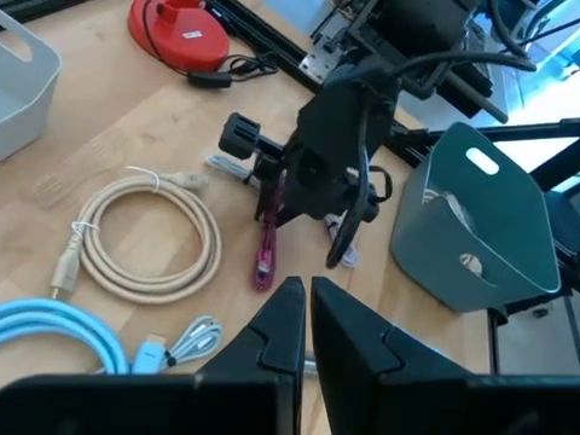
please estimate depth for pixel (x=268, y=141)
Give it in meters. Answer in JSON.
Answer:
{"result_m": 0.389}
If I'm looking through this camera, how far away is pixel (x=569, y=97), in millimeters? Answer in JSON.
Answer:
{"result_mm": 3720}
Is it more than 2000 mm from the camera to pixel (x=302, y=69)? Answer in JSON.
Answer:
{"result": false}
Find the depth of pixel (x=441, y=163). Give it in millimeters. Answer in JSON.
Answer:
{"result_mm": 678}
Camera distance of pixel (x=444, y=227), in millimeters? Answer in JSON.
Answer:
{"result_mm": 474}
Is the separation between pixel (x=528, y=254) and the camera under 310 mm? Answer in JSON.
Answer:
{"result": false}
